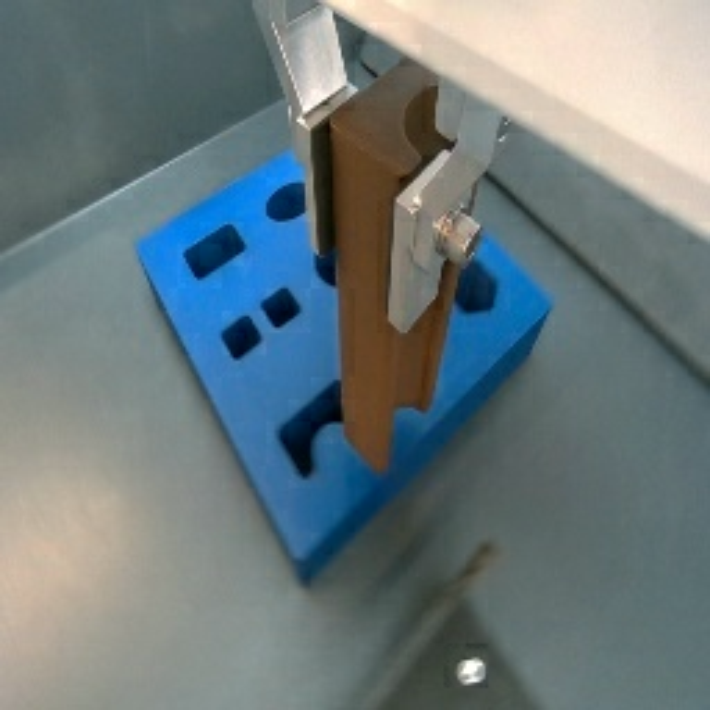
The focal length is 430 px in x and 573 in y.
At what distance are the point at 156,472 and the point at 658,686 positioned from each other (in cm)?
33.6

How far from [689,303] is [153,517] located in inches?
16.84

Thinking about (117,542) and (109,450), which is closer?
(117,542)

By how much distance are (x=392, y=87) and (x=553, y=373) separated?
0.900ft

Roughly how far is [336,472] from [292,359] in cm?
6.8

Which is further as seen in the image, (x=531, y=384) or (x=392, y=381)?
(x=531, y=384)

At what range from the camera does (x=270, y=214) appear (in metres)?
0.366

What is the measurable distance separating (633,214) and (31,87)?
0.512 metres

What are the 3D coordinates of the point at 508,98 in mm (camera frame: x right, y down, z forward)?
(27, -32, 72)

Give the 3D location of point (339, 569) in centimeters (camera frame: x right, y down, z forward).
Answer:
(-0.5, 10.5, 28.1)

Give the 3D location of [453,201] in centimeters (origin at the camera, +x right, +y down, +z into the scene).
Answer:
(2.6, -2.9, 10.7)

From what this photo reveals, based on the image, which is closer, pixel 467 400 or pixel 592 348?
pixel 467 400

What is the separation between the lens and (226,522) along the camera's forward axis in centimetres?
29.2

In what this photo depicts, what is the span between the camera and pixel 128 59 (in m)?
0.391

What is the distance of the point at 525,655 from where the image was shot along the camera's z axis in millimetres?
261

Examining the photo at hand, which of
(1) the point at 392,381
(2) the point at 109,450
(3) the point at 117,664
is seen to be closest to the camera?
(1) the point at 392,381

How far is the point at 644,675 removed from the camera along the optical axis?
258 millimetres

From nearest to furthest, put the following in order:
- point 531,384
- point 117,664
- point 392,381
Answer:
1. point 392,381
2. point 117,664
3. point 531,384

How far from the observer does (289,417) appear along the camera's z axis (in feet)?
0.894

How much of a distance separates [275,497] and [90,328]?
0.221 metres

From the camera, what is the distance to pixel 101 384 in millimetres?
337

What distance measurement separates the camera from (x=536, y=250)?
408mm

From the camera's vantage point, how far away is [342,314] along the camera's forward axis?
17.4 cm
